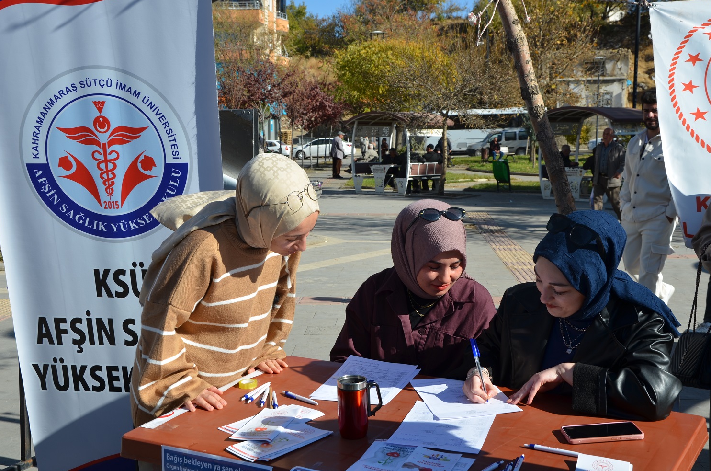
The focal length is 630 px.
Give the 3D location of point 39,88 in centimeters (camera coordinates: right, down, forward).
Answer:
(-148, -69, 297)

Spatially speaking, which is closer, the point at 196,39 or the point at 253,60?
the point at 196,39

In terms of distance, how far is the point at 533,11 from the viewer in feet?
79.7

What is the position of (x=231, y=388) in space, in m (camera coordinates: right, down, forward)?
(-0.49, 0.60, 2.50)

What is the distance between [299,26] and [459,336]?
191 ft

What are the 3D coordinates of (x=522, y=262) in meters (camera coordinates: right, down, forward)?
(2.45, 0.39, 9.30)

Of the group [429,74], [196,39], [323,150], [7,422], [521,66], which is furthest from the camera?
[323,150]

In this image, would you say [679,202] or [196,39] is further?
[679,202]

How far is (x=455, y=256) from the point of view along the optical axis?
2.73m

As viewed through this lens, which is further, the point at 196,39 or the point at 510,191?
the point at 510,191

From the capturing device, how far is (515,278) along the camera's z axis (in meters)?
8.23

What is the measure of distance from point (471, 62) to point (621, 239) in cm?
1852

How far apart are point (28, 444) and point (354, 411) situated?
7.76ft

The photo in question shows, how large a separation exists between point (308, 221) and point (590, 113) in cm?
1707

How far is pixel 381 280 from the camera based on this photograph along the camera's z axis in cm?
298

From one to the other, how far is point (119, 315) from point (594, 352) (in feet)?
7.23

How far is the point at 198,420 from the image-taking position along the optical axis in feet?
7.15

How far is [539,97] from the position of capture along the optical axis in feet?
11.9

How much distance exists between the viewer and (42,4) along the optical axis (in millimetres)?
2921

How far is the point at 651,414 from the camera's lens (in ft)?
6.89

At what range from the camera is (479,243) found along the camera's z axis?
1101 cm

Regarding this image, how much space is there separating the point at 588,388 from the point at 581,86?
34.0 meters

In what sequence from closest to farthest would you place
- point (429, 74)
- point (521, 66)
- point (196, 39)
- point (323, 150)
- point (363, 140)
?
point (196, 39) → point (521, 66) → point (429, 74) → point (363, 140) → point (323, 150)
